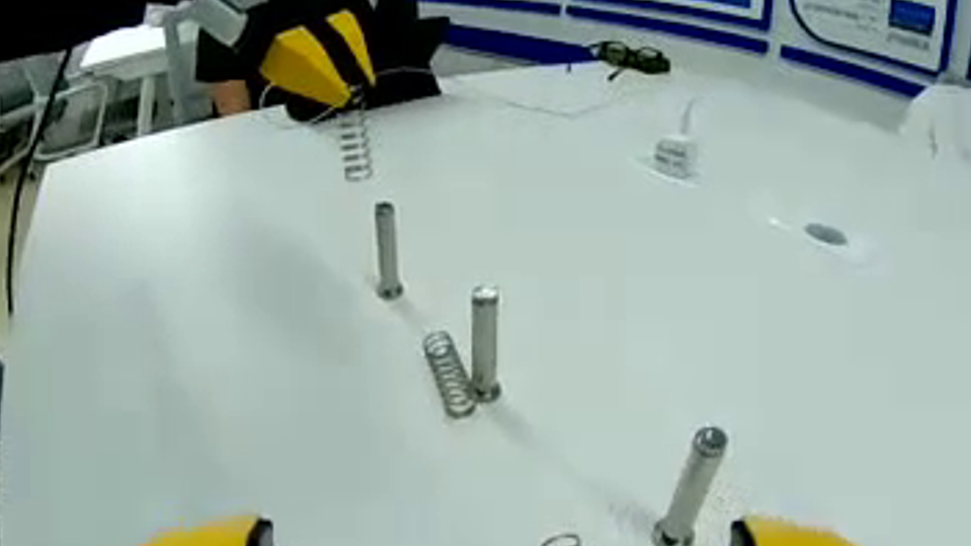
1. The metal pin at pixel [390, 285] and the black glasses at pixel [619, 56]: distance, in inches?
35.4 in.
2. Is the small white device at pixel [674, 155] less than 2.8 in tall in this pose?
Yes.
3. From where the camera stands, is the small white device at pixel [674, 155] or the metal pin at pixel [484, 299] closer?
The metal pin.
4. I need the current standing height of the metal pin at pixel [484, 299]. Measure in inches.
2.2 in.
